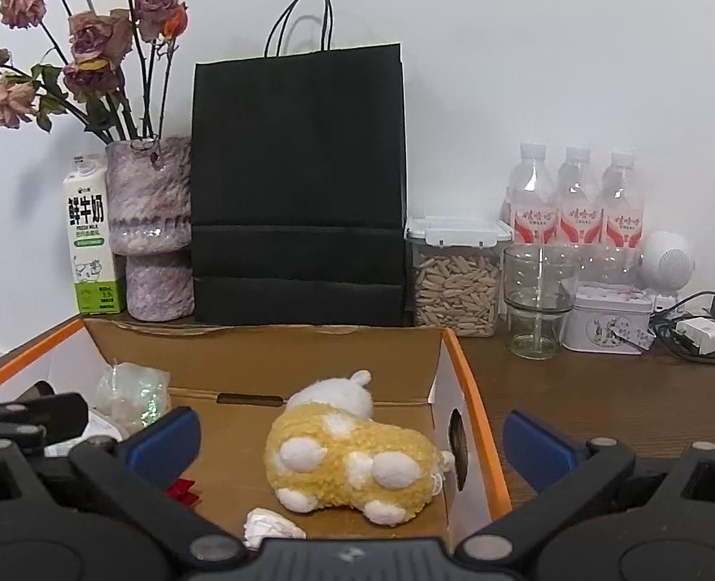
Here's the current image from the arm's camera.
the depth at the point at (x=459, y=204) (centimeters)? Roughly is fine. 58 centimeters
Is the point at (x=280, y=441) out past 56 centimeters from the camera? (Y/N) N
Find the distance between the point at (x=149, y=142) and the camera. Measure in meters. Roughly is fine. 0.50 meters
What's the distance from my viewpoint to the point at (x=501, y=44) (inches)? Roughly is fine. 20 inches
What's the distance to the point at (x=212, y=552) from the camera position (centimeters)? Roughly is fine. 5 centimeters
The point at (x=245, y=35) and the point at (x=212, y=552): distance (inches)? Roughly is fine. 26 inches
